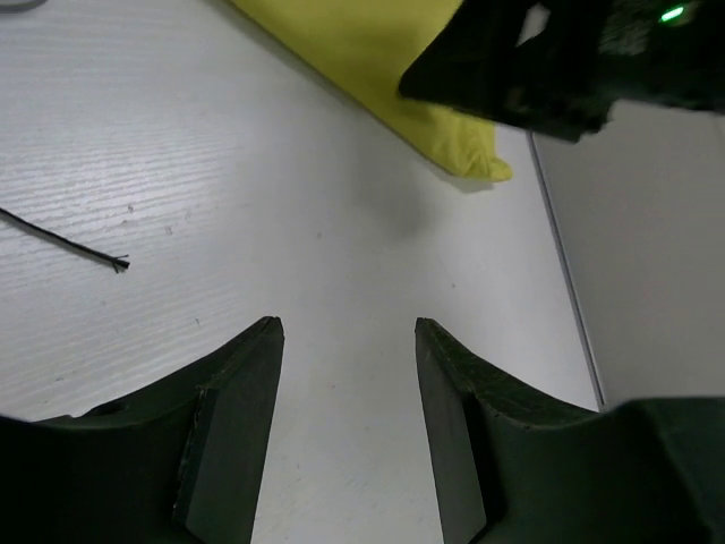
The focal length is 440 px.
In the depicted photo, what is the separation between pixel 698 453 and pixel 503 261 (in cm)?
37.2

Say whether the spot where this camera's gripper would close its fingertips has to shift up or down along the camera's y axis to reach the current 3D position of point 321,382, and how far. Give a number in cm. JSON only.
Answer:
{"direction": "down", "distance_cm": 4.3}

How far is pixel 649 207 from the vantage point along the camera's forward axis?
1.500ft

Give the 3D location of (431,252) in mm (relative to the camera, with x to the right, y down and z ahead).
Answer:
(48, -19, 326)

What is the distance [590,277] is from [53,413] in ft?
1.693

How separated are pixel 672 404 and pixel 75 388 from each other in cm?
20.1

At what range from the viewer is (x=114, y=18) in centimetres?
20.2

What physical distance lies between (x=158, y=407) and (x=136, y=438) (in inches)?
0.80

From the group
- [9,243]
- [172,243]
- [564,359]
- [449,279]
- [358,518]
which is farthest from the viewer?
[564,359]

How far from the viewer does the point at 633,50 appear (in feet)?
0.566

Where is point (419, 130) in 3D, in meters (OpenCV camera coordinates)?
(0.039, -0.107, 0.322)

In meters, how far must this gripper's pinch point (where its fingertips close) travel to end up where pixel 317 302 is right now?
0.108

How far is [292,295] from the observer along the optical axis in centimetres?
24.5

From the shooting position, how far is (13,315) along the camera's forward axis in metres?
0.165

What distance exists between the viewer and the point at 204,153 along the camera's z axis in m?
0.222

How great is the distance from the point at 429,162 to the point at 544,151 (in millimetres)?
233

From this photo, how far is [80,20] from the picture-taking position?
19.2 centimetres

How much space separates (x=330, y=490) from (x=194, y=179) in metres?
0.180

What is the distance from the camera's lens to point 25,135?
17.4 cm

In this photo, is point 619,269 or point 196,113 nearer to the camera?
point 196,113

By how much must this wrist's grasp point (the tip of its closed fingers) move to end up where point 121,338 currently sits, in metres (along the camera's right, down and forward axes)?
(-0.098, 0.009, 0.038)

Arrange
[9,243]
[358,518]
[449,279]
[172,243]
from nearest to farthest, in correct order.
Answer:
[9,243] → [172,243] → [358,518] → [449,279]

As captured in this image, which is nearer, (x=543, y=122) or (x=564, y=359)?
(x=543, y=122)

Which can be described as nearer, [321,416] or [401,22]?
[321,416]

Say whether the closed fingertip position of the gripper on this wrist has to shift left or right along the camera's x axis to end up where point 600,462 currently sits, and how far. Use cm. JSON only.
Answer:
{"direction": "right", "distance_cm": 2.7}

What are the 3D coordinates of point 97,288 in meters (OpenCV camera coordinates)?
(-0.112, 0.004, 0.185)

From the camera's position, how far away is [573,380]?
44.7 centimetres
